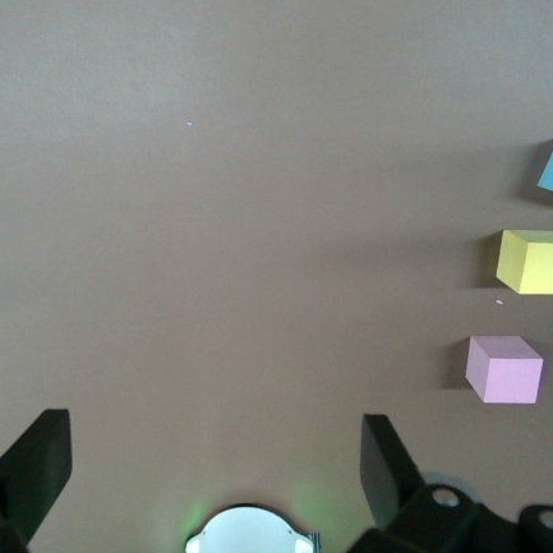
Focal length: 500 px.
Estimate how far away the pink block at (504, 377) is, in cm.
61.4
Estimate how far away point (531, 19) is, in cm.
52.6
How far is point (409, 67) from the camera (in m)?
0.545
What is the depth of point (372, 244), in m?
0.600
